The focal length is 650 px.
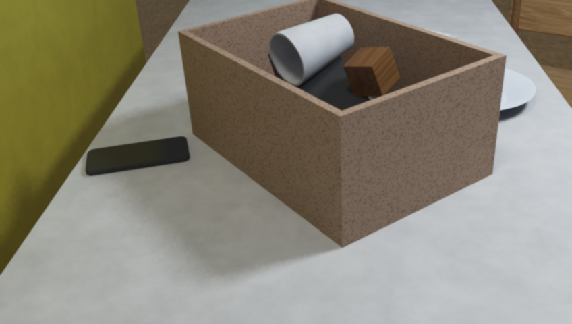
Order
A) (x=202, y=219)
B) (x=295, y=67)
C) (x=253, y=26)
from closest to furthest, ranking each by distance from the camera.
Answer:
1. (x=202, y=219)
2. (x=295, y=67)
3. (x=253, y=26)

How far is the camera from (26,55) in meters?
1.144

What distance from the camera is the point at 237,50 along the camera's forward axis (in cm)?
100.6

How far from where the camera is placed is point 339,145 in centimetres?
68.7

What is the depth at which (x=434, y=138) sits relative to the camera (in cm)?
77.2

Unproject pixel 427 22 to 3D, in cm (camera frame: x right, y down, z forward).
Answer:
(31.8, -31.2, 144.4)

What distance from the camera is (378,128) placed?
2.327ft

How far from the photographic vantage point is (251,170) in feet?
2.921

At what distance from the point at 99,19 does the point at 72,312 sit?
3.180ft

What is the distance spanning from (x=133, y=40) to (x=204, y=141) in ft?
2.763

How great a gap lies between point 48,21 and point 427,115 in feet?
2.665

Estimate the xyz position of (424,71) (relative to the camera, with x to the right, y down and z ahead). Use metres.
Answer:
(0.194, -0.127, 0.905)

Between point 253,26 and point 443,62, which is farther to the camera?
point 253,26

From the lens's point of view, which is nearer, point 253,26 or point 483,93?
point 483,93

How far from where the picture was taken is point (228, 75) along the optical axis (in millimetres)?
856

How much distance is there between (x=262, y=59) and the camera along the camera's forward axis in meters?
1.039

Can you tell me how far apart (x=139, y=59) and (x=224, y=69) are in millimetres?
1001

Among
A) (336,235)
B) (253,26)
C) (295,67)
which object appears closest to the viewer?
(336,235)

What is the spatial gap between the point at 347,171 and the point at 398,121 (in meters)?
0.084

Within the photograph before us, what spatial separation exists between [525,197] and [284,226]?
0.310m

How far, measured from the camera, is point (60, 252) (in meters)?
0.776

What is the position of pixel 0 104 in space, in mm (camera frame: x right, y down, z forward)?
(-466, -94, 1053)

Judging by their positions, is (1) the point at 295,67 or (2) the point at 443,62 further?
(1) the point at 295,67
